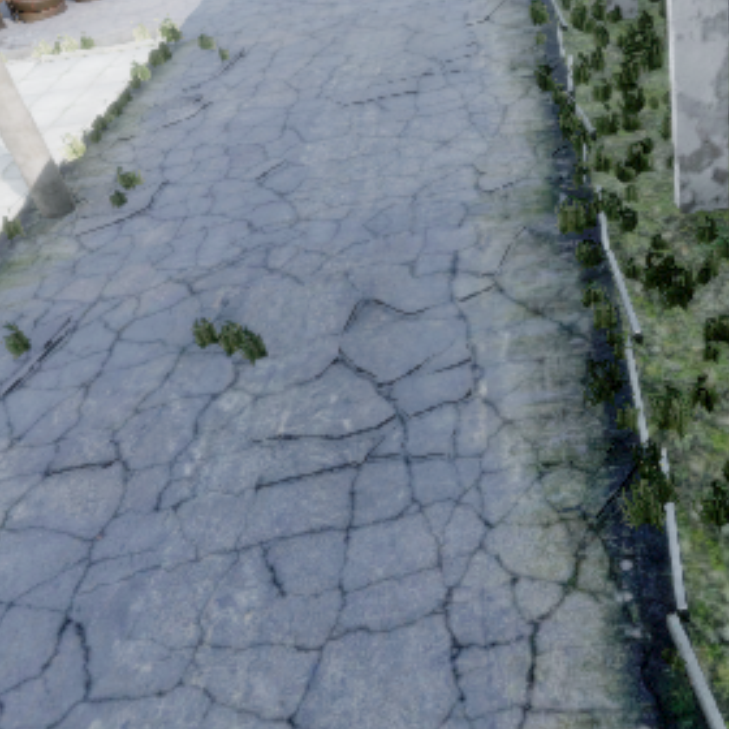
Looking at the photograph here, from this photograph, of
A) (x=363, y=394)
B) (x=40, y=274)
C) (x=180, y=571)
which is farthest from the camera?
(x=40, y=274)

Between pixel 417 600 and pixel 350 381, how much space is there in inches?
106

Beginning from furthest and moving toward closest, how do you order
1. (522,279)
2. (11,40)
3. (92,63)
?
(11,40) > (92,63) > (522,279)

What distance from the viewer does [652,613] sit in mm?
6391

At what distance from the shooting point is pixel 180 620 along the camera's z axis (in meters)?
7.56

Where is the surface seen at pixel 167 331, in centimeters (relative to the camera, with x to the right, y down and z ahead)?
(-229, -49, 1061)

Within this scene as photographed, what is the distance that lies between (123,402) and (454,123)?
664 centimetres

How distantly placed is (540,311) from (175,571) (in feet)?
14.3

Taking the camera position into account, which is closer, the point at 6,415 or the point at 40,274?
the point at 6,415

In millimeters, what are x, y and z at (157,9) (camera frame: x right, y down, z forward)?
(-5430, -9451, 21728)

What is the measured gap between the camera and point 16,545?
341 inches

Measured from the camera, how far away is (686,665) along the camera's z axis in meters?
5.96

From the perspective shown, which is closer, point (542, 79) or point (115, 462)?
point (115, 462)

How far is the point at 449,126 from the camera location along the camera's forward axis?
1299 cm

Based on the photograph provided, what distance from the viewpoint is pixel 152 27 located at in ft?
67.3

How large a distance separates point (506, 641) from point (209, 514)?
3.07m

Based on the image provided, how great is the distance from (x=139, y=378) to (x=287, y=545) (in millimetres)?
3259

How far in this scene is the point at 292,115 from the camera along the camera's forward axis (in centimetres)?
1463

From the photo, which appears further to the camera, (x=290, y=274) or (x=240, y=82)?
(x=240, y=82)

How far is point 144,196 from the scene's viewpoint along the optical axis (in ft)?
44.0

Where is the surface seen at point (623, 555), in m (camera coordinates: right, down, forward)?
(2.09, 1.48, 6.78)

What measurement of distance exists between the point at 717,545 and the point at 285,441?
4150mm

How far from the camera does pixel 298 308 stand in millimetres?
10203
